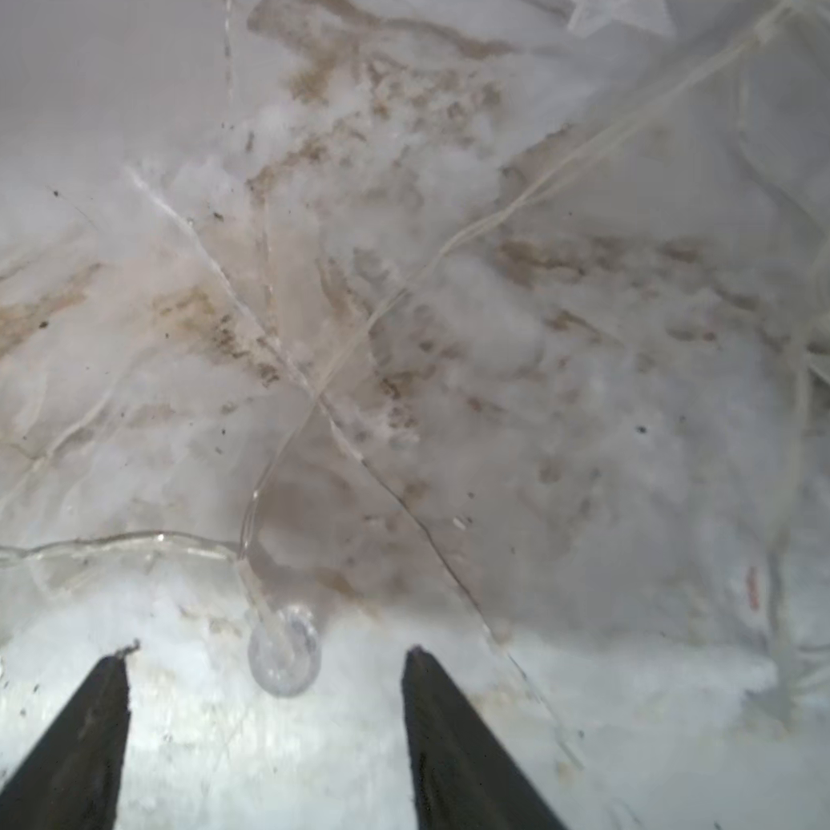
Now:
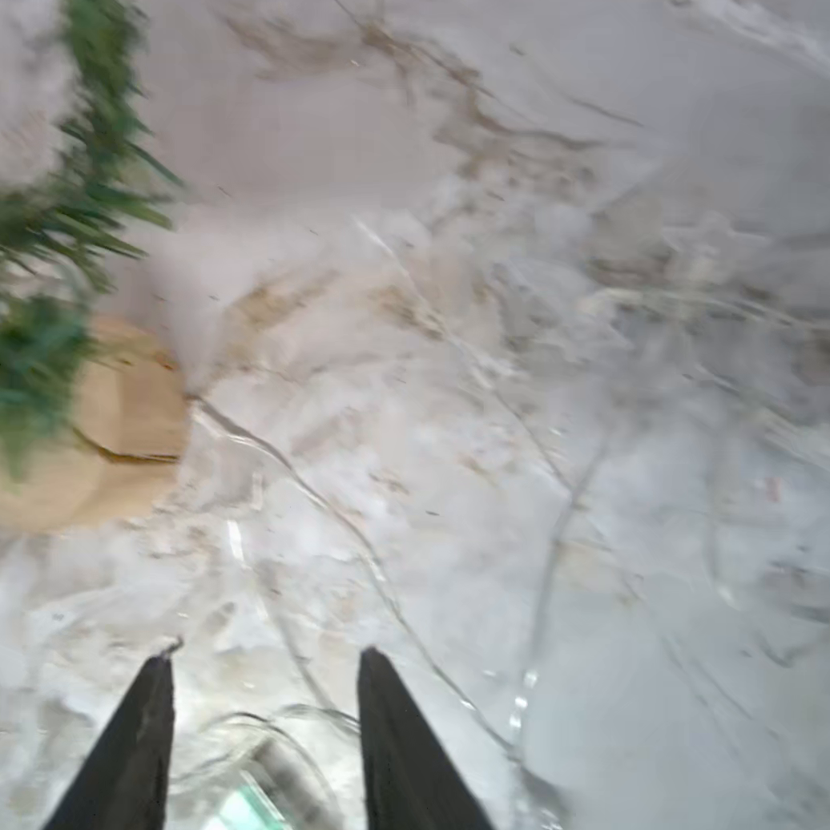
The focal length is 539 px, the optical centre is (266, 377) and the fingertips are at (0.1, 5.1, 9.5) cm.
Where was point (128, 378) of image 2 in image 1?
out of view
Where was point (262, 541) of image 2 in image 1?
[8, 732]
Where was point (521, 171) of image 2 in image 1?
[392, 92]
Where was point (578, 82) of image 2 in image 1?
out of view
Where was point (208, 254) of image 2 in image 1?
out of view
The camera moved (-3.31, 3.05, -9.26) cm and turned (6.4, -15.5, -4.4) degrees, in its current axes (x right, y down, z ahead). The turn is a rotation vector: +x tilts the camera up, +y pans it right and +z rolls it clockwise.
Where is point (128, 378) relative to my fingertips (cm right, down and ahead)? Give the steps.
Same point in image 1: out of view, so can't triangulate
Depth by eye ≈ 21.8 cm
Right of the camera = (x − centre x) × depth ÷ focal length = (128 − 266) × 21.8 ÷ 539 = -5.6 cm
Down from the camera = (y − centre y) × depth ÷ focal length = (378 − 377) × 21.8 ÷ 539 = 0.0 cm
From the fingertips = (right, down, depth) − fingertips = (-5.6, 0.0, 21.8) − (0.1, 5.1, 9.5) = (-5.7, -5.1, 12.3) cm
Would the fingertips close on that exact spot? no
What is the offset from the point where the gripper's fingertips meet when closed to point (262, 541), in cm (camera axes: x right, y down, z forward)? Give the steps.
Same point in image 1: (8, 732)
Lens distortion: small
Corrected for the turn = (8, 732) rotated by (-6.4, 15.5, 4.4) degrees = (130, 770)
Disparity in y = 770 − 541 = 229 px
Pixels from centre = 770 − 377 = 393 px
Depth = (focal length × move down − pixels from centre × move ahead) ÷ disparity = (539 × 3.05 − 393 × (-9.26)) ÷ 229 = (1643.95 − (-3639.18)) ÷ 229 = 5283.13 ÷ 229 = 23.1 cm
Right of the camera ≈ -0.2 cm
Down from the camera ≈ 6.6 cm
From the fingertips = (right, down, depth) − fingertips = (-0.2, 6.6, 23.1) − (0.1, 5.1, 9.5) = (-0.3, 1.5, 13.6) cm
Would the fingertips close on that exact spot? no
